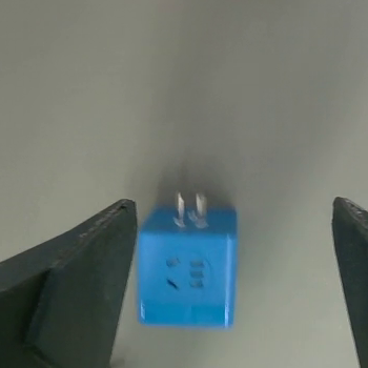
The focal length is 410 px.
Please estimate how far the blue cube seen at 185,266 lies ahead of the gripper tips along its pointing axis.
Something like 2.3 cm.
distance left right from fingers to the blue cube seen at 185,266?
2.7 cm left, more or less.
